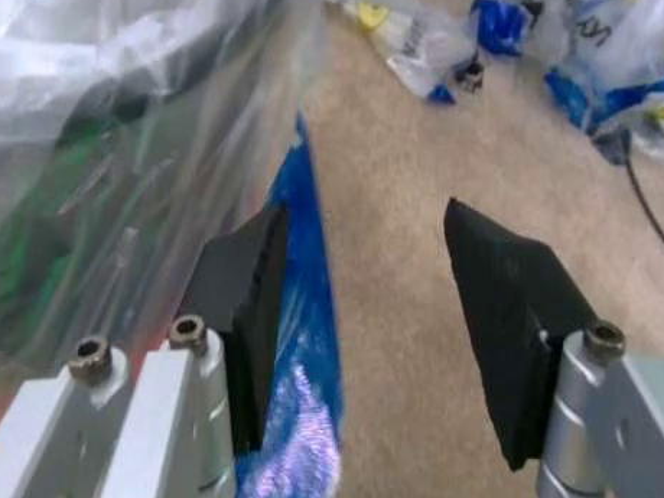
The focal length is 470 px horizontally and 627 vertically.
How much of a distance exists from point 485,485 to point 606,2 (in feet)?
1.96

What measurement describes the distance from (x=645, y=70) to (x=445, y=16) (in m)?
0.33

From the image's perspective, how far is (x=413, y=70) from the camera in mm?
767

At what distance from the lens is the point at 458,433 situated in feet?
1.61

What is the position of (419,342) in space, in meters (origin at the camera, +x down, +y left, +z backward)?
(0.081, -0.100, -0.537)

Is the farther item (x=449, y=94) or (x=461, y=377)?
(x=449, y=94)

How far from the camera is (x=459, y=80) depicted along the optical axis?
2.558 ft

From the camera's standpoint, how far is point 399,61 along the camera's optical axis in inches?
30.41

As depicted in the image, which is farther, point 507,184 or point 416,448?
point 507,184

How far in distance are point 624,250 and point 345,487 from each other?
49.6cm

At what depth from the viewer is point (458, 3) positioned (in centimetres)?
91.4

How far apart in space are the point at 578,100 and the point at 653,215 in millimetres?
177

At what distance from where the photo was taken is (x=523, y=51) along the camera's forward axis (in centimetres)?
83.5

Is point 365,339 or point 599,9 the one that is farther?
point 599,9

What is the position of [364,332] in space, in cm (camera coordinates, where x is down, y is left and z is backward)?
(7.1, -3.7, -53.2)

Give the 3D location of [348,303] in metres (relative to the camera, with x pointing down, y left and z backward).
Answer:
(0.048, -0.019, -0.548)

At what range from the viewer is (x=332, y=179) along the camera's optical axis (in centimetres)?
63.8

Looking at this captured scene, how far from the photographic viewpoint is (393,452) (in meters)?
0.47

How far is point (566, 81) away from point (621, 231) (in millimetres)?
213

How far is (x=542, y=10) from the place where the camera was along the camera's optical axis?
79.9 centimetres

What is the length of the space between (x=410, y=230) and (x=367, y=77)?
0.774 ft
